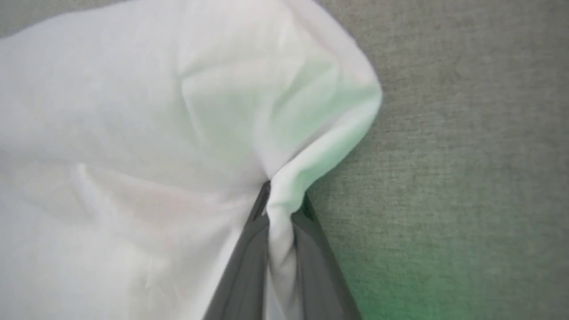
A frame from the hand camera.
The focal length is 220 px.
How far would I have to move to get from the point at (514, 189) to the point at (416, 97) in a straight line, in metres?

About 0.041m apart.

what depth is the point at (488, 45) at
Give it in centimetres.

Estimated at 7.0cm.

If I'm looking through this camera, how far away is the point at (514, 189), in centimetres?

It's about 6.5cm away.

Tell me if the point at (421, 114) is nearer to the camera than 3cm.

Nope.

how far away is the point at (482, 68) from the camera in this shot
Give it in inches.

I'd estimate 2.7in.

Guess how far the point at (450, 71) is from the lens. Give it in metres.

It's roughly 0.073m from the lens.

